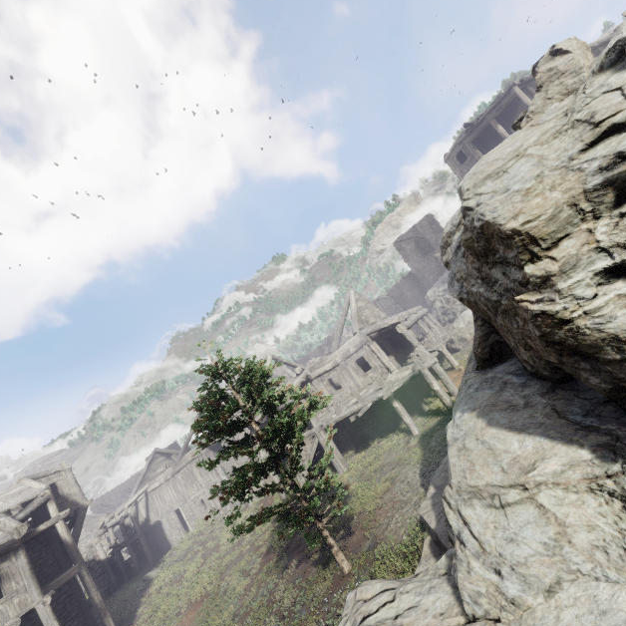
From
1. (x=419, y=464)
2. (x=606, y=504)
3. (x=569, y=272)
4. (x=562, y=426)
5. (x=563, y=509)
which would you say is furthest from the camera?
(x=419, y=464)

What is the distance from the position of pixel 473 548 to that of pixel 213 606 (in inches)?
545

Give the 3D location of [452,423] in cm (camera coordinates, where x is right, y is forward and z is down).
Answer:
(270, 619, 214)

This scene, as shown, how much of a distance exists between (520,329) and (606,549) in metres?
2.63

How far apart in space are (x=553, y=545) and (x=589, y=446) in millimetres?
1318

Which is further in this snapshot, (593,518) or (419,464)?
(419,464)

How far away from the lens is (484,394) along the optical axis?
593 centimetres

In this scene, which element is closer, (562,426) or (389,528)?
(562,426)

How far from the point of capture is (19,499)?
1665 cm

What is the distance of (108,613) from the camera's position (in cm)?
1654

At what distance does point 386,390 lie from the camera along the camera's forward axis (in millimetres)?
15536

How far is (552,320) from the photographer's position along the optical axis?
3586mm

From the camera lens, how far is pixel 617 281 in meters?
3.30

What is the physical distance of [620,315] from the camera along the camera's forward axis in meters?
3.20

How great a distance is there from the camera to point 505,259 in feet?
13.6

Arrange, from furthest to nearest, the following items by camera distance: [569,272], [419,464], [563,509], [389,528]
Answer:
1. [419,464]
2. [389,528]
3. [563,509]
4. [569,272]

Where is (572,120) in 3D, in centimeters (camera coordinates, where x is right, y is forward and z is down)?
(311, 382, -231)

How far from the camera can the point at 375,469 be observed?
15193 millimetres

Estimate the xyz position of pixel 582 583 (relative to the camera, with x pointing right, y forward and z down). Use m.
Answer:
(3.10, 3.68, 3.11)

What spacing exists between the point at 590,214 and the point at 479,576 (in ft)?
15.7

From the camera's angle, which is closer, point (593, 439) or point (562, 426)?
point (593, 439)

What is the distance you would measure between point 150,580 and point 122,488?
50525mm

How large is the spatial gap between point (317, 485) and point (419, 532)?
3047 millimetres
